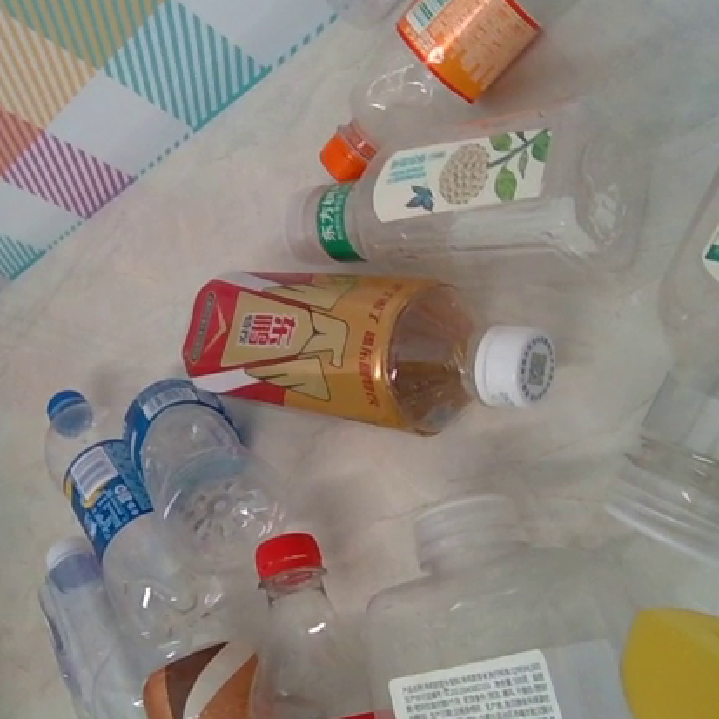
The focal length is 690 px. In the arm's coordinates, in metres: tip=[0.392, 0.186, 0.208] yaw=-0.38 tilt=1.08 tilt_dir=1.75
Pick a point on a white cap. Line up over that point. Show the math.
White cap: pixel (514, 361)
Going straight down, the gripper lands at: (705, 654)
Error right in the picture ≈ -0.027 m
Error up in the picture ≈ 0.097 m
Picture right, in the arm's axes = (cos(yaw), sin(yaw)) = (cos(-0.38), sin(-0.38)) = (0.929, -0.371)
Picture up, in the arm's axes = (-sin(yaw), cos(yaw)) = (0.371, 0.929)
Move = error right × picture right + error up × picture up = -0.027 × (0.929, -0.371) + 0.097 × (0.371, 0.929) = (0.011, 0.100) m
Target = tip + move = (0.392, 0.186) + (0.011, 0.100) = (0.403, 0.286) m
Distance to move = √(0.011² + 0.100²) = 0.101 m
Lined up already (within 0.02 m)? 0.101 ≥ 0.02, so no
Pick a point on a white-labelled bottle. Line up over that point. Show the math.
White-labelled bottle: pixel (530, 183)
Going straight down, the gripper lands at: (705, 654)
Error right in the picture ≈ -0.005 m
Error up in the picture ≈ 0.154 m
Picture right, in the arm's axes = (cos(yaw), sin(yaw)) = (cos(-0.38), sin(-0.38)) = (0.929, -0.371)
Picture up, in the arm's axes = (-sin(yaw), cos(yaw)) = (0.371, 0.929)
Move = error right × picture right + error up × picture up = -0.005 × (0.929, -0.371) + 0.154 × (0.371, 0.929) = (0.052, 0.145) m
Target = tip + move = (0.392, 0.186) + (0.052, 0.145) = (0.444, 0.331) m
Distance to move = √(0.052² + 0.145²) = 0.154 m
Lined up already (within 0.02 m)? 0.154 ≥ 0.02, so no
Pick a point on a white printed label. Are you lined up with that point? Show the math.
White printed label: pixel (498, 169)
Going straight down, the gripper lands at: (705, 654)
Error right in the picture ≈ -0.014 m
Error up in the picture ≈ 0.165 m
Picture right, in the arm's axes = (cos(yaw), sin(yaw)) = (cos(-0.38), sin(-0.38)) = (0.929, -0.371)
Picture up, in the arm's axes = (-sin(yaw), cos(yaw)) = (0.371, 0.929)
Move = error right × picture right + error up × picture up = -0.014 × (0.929, -0.371) + 0.165 × (0.371, 0.929) = (0.048, 0.158) m
Target = tip + move = (0.392, 0.186) + (0.048, 0.158) = (0.440, 0.344) m
Distance to move = √(0.048² + 0.158²) = 0.165 m
Lined up (within 0.02 m)? 0.165 ≥ 0.02, so no
